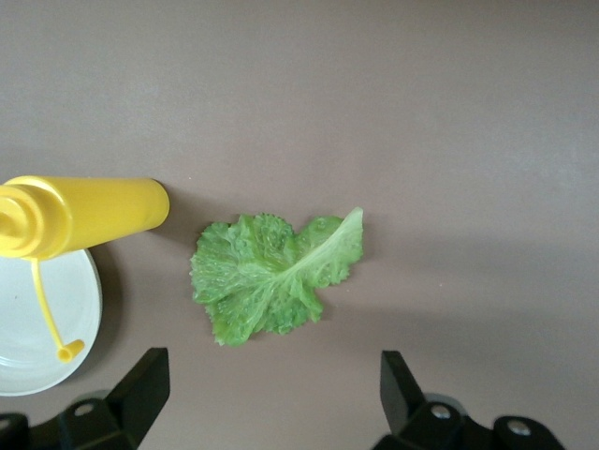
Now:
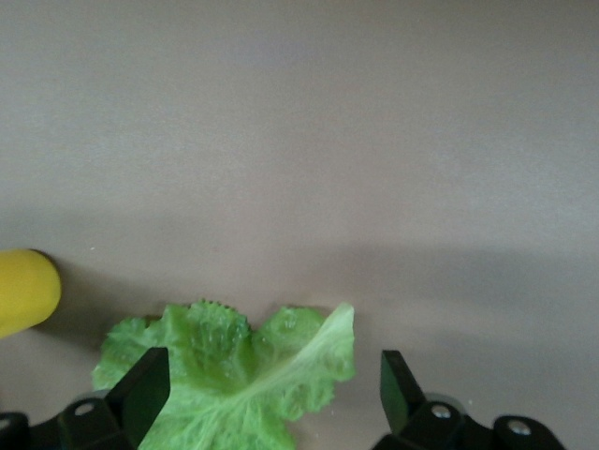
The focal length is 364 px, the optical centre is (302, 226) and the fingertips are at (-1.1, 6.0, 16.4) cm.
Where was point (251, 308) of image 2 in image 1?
[294, 219]
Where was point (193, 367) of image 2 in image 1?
[257, 254]
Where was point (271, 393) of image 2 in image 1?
[309, 270]
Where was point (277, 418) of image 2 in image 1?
[311, 290]
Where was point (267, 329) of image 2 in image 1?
[306, 231]
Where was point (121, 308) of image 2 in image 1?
[209, 218]
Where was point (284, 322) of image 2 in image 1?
[317, 225]
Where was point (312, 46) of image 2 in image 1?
[338, 39]
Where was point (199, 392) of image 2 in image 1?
[262, 269]
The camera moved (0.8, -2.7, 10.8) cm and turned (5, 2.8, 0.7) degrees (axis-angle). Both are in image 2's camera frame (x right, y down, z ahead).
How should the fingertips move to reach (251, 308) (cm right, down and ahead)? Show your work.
Match in image 1: (294, 219)
Lens distortion: small
Without the rotation = (294, 219) rotated by (-5, -2.8, -0.7) degrees = (276, 251)
Disparity in y = 251 - 308 = -57 px
Pixels from centre = 251 - 226 = 25 px
Depth = (focal length * move down - pixels from centre * move ahead) / disparity = (364 * (-2.7) - 25 * 10.8) / (-57) = (-982.8 - 270) / (-57) = -1252.8 / (-57) = 22.0 cm
Right of the camera = (x - centre x) * depth / focal length = (251 - 302) * 22.0 / 364 = -3.1 cm
Down from the camera = (y - centre y) * depth / focal length = (308 - 226) * 22.0 / 364 = 5.0 cm
Offset = (right, down, depth) - fingertips = (-3.1, 5.0, 22.0) - (-1.1, 6.0, 16.4) = (-2.0, -1.0, 5.6) cm
Would the fingertips close on that exact spot? no
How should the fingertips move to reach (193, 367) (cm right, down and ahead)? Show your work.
Match in image 1: (257, 254)
Lens distortion: small
Without the rotation = (257, 254) rotated by (-5, -2.8, -0.7) degrees = (239, 287)
Disparity in y = 287 - 367 = -80 px
Pixels from centre = 287 - 226 = 61 px
Depth = (focal length * move down - pixels from centre * move ahead) / disparity = (364 * (-2.7) - 61 * 10.8) / (-80) = (-982.8 - 658.8) / (-80) = -1641.6 / (-80) = 20.5 cm
Right of the camera = (x - centre x) * depth / focal length = (193 - 302) * 20.5 / 364 = -6.1 cm
Down from the camera = (y - centre y) * depth / focal length = (367 - 226) * 20.5 / 364 = 7.9 cm
Offset = (right, down, depth) - fingertips = (-6.1, 7.9, 20.5) - (-1.1, 6.0, 16.4) = (-5.0, 1.9, 4.1) cm
Would the fingertips close on that exact spot? no
